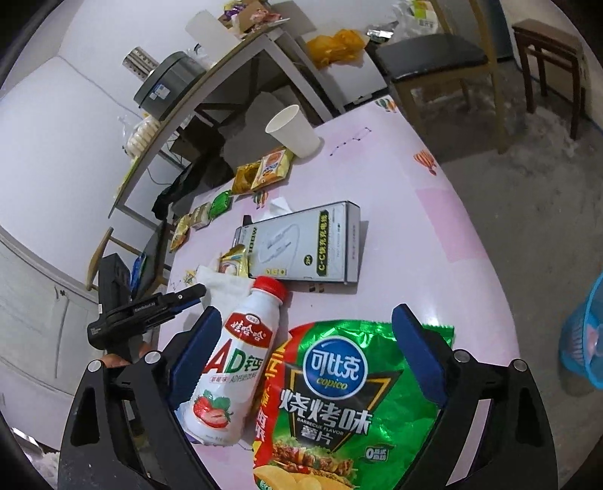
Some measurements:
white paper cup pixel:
294,130
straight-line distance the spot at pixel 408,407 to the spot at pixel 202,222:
51.7 centimeters.
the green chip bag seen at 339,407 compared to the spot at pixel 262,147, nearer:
The green chip bag seen at 339,407.
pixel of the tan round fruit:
Tan round fruit not visible.
